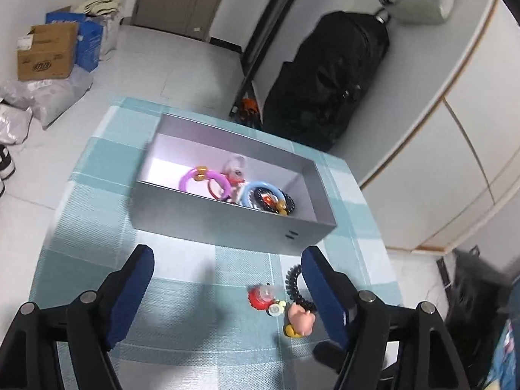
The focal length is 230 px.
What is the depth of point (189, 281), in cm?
18.3
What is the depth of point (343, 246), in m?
0.278
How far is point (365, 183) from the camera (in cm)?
49.3
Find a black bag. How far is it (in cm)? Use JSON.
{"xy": [314, 97], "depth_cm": 49.1}
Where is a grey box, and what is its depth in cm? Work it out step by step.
Location: (181, 145)
Edge pixels: (225, 246), (250, 137)
Size in pixels = √((250 - 225)² + (246 - 137)²) = 112 px
Actual size ≈ 11.5 cm
Distance = focal length × actual size / size in pixels = 230 × 11.5 / 112 = 23.6 cm
